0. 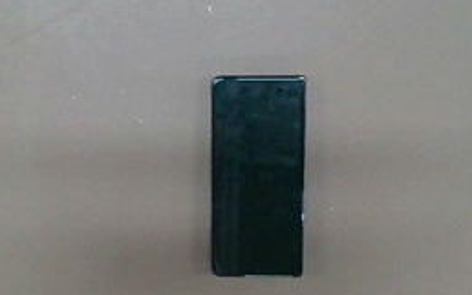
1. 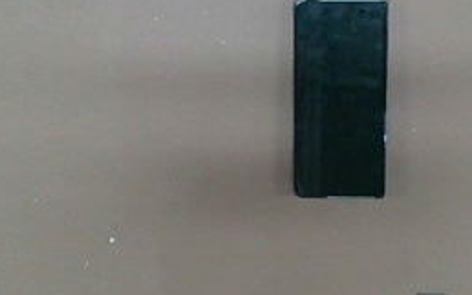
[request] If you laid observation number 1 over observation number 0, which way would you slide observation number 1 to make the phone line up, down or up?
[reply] down
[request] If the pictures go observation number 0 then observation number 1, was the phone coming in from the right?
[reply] no
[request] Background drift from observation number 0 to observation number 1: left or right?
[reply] right
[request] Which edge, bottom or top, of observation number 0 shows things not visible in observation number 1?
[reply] top
